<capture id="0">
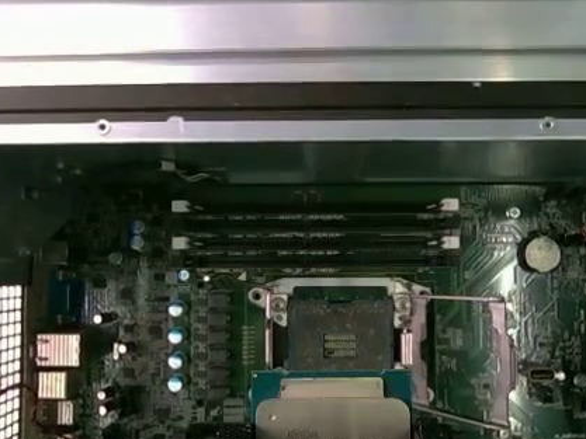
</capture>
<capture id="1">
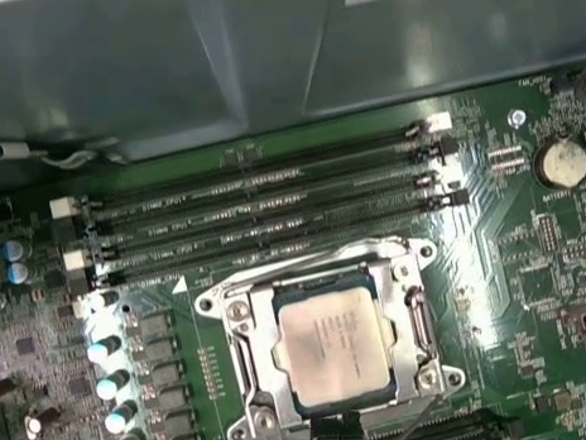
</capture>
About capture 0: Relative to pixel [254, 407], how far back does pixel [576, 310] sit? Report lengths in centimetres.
15.7 cm

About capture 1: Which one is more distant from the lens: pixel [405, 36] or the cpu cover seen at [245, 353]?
The cpu cover seen at [245, 353]

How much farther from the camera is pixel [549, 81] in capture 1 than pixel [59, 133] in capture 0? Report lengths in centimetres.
4.1 cm

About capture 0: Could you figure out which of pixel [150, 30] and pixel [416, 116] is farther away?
Pixel [150, 30]

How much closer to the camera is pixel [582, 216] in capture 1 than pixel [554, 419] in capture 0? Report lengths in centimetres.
9.1 cm

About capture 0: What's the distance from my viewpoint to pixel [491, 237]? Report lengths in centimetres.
31.5 cm

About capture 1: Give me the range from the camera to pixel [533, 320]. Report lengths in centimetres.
21.1 cm

